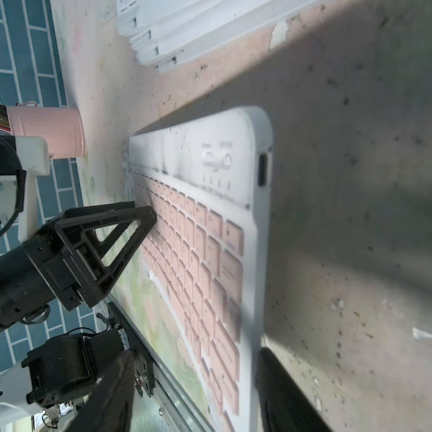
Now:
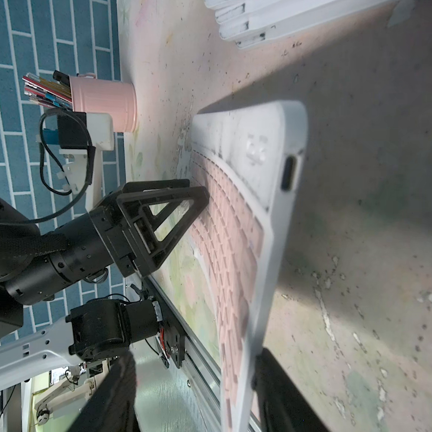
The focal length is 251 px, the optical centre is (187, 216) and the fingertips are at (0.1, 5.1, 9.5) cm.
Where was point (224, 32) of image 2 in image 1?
[140, 57]
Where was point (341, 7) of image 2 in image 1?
[231, 31]
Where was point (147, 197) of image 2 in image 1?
[89, 221]
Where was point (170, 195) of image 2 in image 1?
[115, 217]
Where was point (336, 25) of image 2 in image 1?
[231, 48]
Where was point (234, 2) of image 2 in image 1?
[141, 29]
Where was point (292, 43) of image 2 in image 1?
[200, 66]
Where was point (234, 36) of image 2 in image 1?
[150, 61]
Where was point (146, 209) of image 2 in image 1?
[89, 234]
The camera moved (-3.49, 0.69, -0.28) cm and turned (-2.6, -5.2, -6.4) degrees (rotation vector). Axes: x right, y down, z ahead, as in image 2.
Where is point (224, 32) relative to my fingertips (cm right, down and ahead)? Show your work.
Same point in image 1: (140, 57)
Lens distortion: small
Without the rotation = (140, 57) rotated by (2.6, 5.2, 6.4) degrees = (181, 39)
Disparity in x = 181 - 224 = -43 px
Pixels from centre = 181 - 187 = -6 px
Depth = (focal length × move right - pixels from centre × move ahead) / disparity = (251 × (-3.49) - (-6) × (-0.28)) / (-43) = (-875.99 - 1.68) / (-43) = -877.67 / (-43) = 20.4 cm
Right of the camera ≈ 3.0 cm
Down from the camera ≈ -14.1 cm
Offset = (right, down, depth) - fingertips = (3.0, -14.1, 20.4) - (0.1, 5.1, 9.5) = (2.9, -19.2, 10.9) cm
Would closing now pinch that exact spot? no
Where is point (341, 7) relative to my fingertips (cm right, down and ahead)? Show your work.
Same point in image 1: (231, 31)
Lens distortion: small
Without the rotation = (231, 31) rotated by (2.6, 5.2, 6.4) degrees = (279, 16)
Disparity in x = 279 - 341 = -62 px
Pixels from centre = 279 - 187 = 92 px
Depth = (focal length × move right - pixels from centre × move ahead) / disparity = (251 × (-3.49) - 92 × (-0.28)) / (-62) = (-875.99 - (-25.76)) / (-62) = -850.23 / (-62) = 13.7 cm
Right of the camera ≈ 8.4 cm
Down from the camera ≈ -10.7 cm
Offset = (right, down, depth) - fingertips = (8.4, -10.7, 13.7) - (0.1, 5.1, 9.5) = (8.3, -15.8, 4.2) cm
Would closing now pinch that exact spot? no
